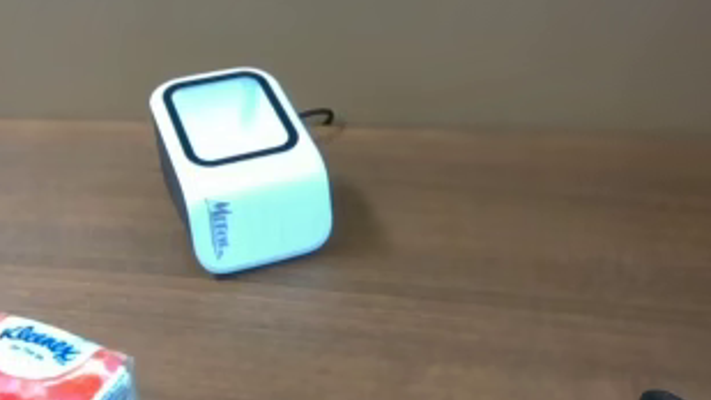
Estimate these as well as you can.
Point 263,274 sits 45.5 cm from the camera.
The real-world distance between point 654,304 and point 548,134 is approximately 22.0 cm.
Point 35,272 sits 45.6 cm from the camera.
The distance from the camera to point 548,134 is 61.9 cm.
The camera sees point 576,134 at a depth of 61.8 cm.
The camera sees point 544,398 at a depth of 36.7 cm.
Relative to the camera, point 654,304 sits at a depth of 42.9 cm.
